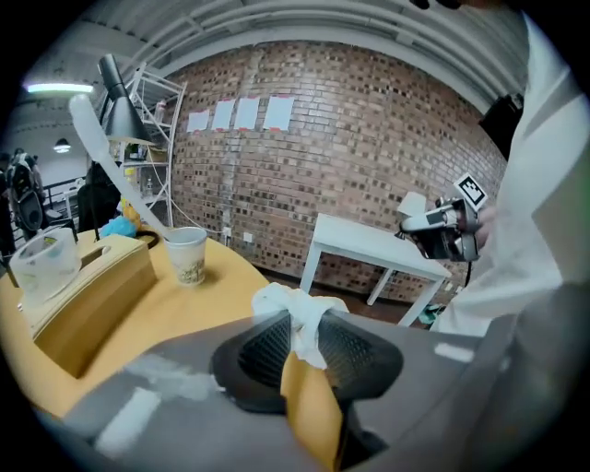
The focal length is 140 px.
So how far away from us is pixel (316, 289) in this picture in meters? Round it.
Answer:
1.40
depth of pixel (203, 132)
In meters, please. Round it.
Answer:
1.02
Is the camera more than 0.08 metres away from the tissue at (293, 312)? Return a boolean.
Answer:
True
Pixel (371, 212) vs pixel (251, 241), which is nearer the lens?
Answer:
pixel (371, 212)
